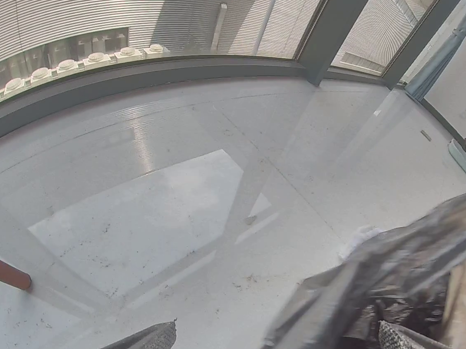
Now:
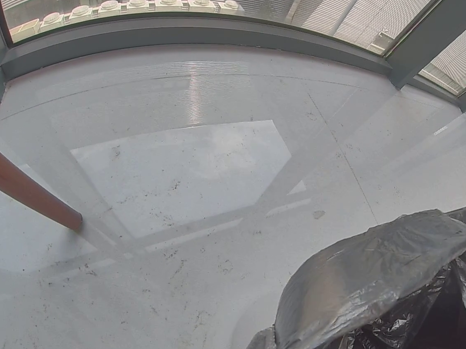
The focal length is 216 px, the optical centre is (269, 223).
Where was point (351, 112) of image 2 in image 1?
[269, 118]
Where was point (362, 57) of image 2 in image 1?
[277, 65]
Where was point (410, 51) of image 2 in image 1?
[317, 46]
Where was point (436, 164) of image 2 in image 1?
[370, 142]
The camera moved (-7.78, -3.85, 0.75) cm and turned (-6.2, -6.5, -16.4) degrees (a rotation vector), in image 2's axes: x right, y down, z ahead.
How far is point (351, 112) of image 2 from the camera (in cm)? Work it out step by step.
Match in image 1: (269, 118)
Lens distortion: too large to triangulate
Depth by eye: about 59.7 cm
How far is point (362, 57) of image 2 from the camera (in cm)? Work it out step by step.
Match in image 1: (277, 65)
Lens distortion: too large to triangulate
Depth by eye: about 69.2 cm
